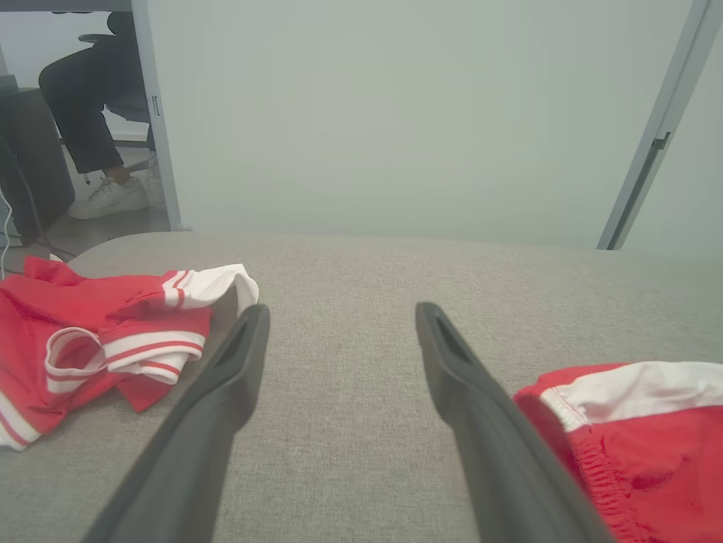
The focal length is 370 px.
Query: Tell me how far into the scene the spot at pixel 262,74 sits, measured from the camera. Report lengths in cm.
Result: 70.0 centimetres
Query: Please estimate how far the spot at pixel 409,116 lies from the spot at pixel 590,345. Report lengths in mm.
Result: 566 millimetres
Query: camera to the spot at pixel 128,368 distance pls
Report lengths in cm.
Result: 21.3 centimetres
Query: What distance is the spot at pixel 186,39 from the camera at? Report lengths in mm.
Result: 668 millimetres
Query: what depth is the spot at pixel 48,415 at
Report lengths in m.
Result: 0.210 metres
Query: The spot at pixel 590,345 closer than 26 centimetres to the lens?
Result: no
